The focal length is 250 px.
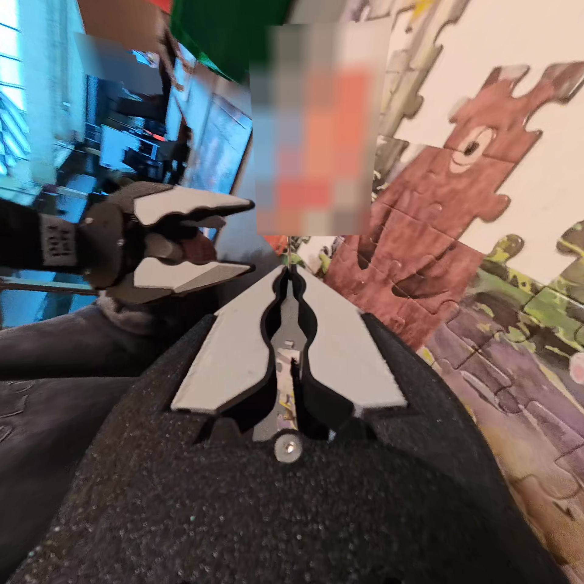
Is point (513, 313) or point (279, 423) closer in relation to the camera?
point (513, 313)

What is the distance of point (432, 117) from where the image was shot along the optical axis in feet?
0.395

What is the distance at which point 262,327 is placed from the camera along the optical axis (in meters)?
0.089

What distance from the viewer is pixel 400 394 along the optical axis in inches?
2.61

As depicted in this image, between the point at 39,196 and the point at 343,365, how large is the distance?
7.321 meters

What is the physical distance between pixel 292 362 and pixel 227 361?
0.121 meters

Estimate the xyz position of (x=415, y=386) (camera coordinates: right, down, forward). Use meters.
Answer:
(0.034, 0.026, 0.068)

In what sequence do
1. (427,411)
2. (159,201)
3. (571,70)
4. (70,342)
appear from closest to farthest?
(427,411)
(571,70)
(159,201)
(70,342)

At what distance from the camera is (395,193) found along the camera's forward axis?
0.435 feet

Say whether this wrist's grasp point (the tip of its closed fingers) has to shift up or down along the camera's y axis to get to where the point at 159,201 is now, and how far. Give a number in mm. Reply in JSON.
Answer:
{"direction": "up", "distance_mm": 56}

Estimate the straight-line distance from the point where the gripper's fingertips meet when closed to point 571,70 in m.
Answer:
0.132

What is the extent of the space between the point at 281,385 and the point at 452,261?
151 millimetres

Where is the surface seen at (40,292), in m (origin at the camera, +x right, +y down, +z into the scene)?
(-4.952, 0.015, 4.833)

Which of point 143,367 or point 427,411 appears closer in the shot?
point 427,411

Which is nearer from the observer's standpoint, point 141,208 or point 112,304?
point 141,208

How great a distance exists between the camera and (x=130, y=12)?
0.735 m

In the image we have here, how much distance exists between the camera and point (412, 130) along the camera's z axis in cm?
12.9

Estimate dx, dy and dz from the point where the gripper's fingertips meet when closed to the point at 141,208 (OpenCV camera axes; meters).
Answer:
(-0.121, -0.052, 0.046)

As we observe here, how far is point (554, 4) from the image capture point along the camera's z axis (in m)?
0.088

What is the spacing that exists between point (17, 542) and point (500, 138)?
41.4 centimetres

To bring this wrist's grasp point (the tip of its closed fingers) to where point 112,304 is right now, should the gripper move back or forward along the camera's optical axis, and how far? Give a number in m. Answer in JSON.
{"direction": "forward", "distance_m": 0.193}

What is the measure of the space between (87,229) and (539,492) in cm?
31.1

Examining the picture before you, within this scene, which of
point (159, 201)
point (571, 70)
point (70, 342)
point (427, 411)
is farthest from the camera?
point (70, 342)

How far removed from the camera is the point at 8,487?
20.8 centimetres

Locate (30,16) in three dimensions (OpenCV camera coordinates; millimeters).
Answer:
(-4118, -4333, 3855)

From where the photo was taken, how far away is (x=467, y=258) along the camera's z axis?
3.99 inches

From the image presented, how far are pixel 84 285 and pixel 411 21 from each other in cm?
580.8
